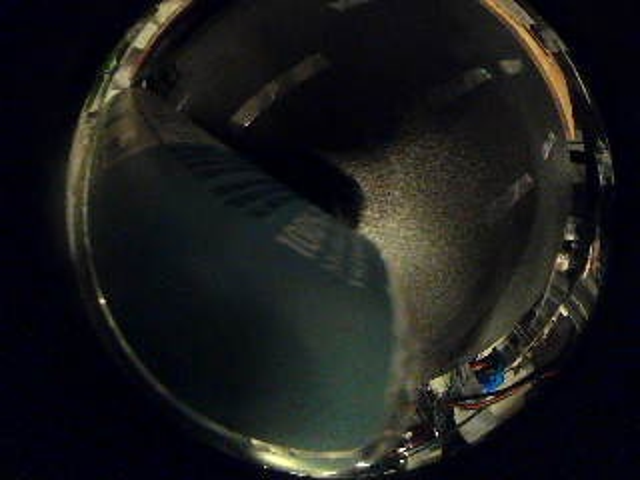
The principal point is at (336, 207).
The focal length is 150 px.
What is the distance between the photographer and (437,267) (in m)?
0.060

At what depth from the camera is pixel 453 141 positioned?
5.0 cm

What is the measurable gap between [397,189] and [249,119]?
0.071m

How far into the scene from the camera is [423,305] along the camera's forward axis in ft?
0.212

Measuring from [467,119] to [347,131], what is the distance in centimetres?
5.5

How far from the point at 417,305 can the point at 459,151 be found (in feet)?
0.257

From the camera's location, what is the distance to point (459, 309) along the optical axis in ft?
0.209

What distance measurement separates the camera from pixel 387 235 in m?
0.059

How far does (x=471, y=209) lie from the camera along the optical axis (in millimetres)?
54

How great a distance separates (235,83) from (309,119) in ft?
0.167

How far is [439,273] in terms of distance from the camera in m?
0.061

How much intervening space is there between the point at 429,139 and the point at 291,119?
2.20 inches

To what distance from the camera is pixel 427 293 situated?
0.063 metres

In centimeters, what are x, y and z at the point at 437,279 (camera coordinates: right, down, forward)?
(4.8, 3.8, 6.1)

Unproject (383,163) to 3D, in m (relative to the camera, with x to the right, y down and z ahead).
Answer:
(0.016, -0.015, 0.055)

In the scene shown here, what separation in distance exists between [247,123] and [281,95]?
20 millimetres

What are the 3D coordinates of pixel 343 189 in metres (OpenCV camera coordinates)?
(0.001, -0.005, 0.057)

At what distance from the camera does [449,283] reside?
2.41 inches
